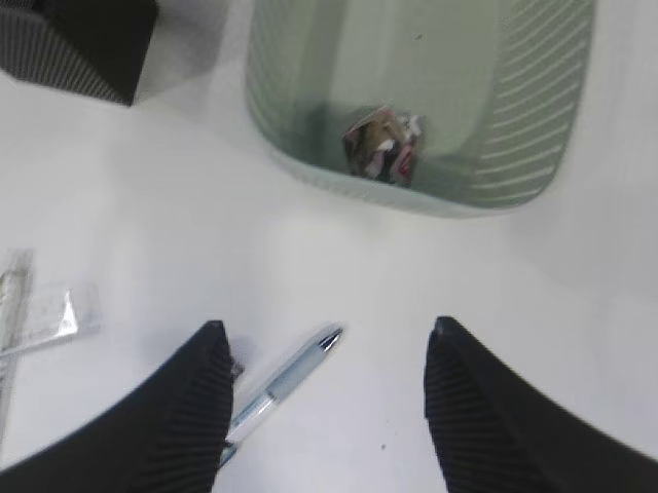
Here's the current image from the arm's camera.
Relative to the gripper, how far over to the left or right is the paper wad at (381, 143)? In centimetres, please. 3.6 cm to the right
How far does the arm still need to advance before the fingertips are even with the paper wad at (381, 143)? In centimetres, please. 18.4 cm
